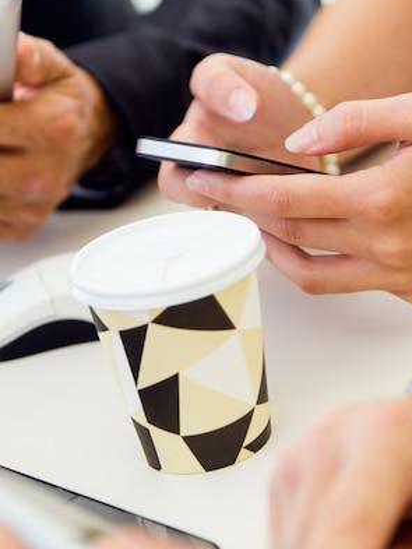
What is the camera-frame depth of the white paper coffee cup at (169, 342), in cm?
51.6
